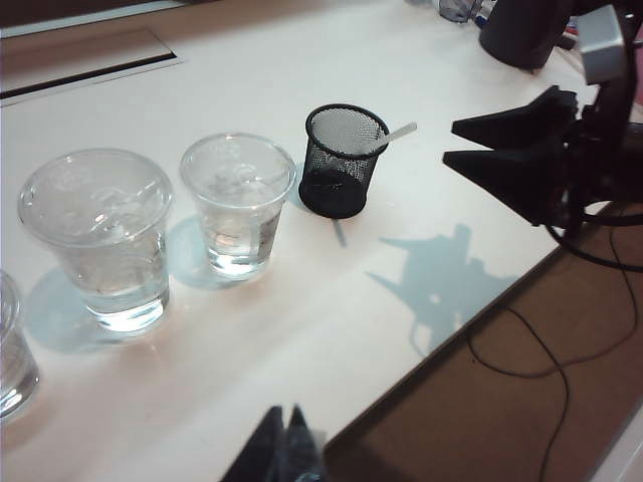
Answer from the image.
Let me know the length of the holder at pixel (338, 167).

Looks like 12.8 cm.

How wide should I open the fingers to get around the holder at pixel (338, 167)?

The holder at pixel (338, 167): about 7.6 cm.

